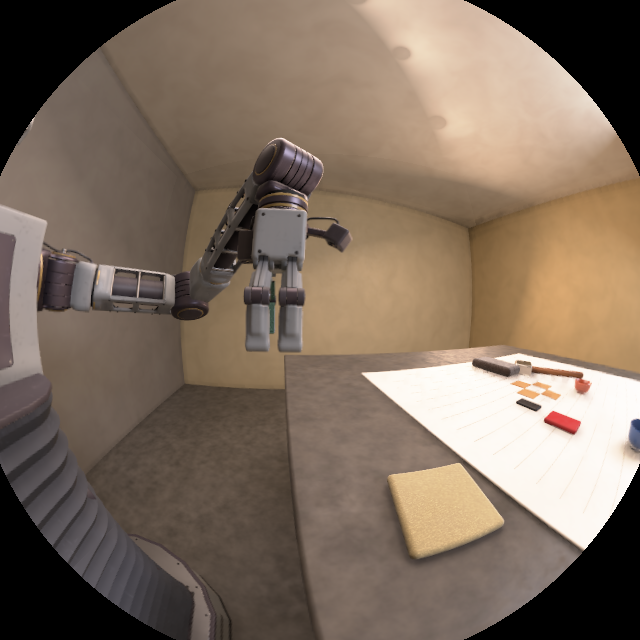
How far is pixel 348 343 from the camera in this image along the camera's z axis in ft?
9.006

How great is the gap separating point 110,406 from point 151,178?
2.017 meters

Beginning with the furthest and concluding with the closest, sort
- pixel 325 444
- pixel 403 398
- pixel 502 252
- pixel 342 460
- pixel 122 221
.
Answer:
pixel 502 252 → pixel 122 221 → pixel 403 398 → pixel 325 444 → pixel 342 460

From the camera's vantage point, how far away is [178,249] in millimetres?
2123

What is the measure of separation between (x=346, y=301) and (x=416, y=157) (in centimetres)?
194.9

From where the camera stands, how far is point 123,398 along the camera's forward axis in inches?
44.18

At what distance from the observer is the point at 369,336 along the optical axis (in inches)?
109.82

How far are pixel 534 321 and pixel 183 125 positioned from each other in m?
4.577

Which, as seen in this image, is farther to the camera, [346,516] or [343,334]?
[343,334]

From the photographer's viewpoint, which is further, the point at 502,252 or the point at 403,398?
the point at 502,252

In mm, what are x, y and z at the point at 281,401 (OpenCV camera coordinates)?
(-439, 928, 2261)

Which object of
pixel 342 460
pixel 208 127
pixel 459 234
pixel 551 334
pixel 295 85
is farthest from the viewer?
pixel 459 234

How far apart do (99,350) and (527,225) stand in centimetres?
490.0

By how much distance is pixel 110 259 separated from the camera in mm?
981

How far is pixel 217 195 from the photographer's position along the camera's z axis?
230.5 centimetres

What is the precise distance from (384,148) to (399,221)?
4.463 feet

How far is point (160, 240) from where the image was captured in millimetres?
1679

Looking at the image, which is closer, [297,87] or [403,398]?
[403,398]

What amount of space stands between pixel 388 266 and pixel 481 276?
1.828 metres

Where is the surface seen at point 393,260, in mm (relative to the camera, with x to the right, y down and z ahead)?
(1037, -839, 2781)

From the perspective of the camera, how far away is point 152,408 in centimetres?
154.3

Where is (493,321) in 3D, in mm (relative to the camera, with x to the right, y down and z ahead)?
(2801, 24, 2611)

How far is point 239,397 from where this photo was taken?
2.250 metres
